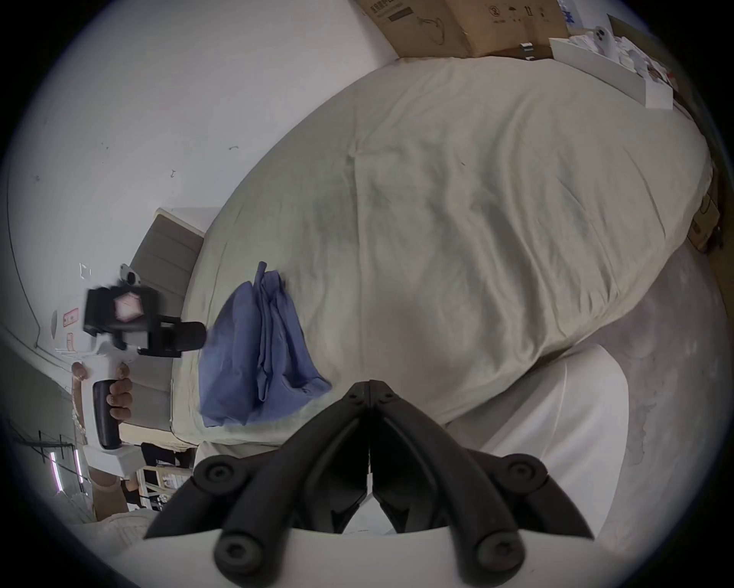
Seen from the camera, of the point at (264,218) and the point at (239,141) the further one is the point at (239,141).
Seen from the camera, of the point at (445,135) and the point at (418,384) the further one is the point at (445,135).
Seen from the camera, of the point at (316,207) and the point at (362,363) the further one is the point at (316,207).
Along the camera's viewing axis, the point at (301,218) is 33.1 centimetres out.
